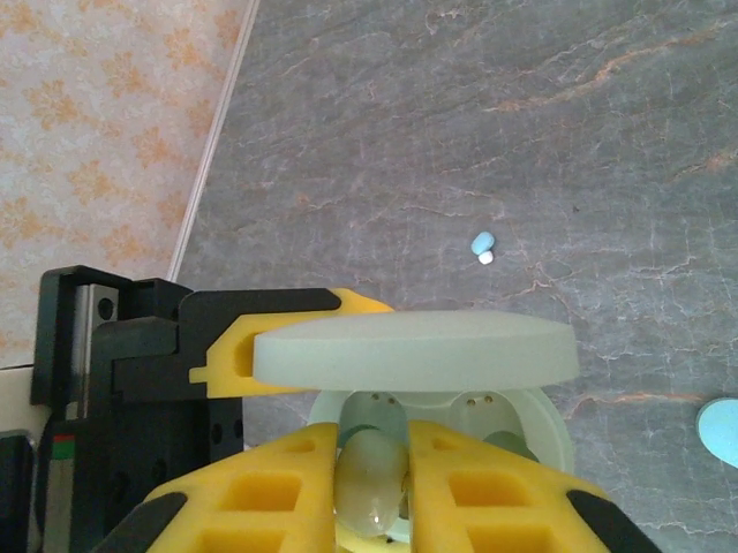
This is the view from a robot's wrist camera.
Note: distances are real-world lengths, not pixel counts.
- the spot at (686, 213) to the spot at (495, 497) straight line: 334 millimetres
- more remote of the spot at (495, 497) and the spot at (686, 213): the spot at (686, 213)
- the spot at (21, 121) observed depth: 494 millimetres
